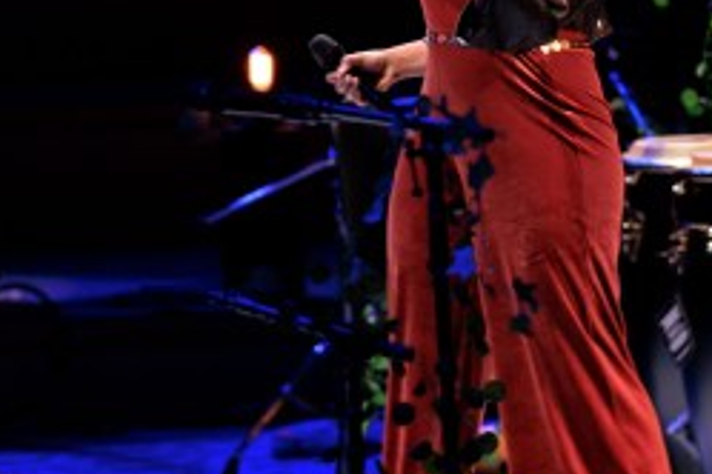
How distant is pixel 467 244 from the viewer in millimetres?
10679

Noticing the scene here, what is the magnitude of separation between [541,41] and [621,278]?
8.82 ft

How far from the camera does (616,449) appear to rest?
9986 millimetres

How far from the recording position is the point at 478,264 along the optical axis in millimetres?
9788

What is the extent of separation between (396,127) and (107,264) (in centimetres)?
1329

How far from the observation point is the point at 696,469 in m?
12.4

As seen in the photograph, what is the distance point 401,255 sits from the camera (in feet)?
32.2

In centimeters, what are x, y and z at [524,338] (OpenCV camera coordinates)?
(29, 18, 986)

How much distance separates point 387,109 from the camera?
24.3 ft

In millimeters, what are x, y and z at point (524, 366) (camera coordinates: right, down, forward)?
(293, 226, 9872)

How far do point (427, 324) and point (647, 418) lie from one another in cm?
47

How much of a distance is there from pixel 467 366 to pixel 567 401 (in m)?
0.25

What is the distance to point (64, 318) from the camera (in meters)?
16.8

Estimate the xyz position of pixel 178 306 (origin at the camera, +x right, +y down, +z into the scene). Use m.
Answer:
(-0.54, 0.21, 17.37)

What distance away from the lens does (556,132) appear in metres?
9.75

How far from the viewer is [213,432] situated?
15750mm

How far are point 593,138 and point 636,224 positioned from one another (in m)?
1.98
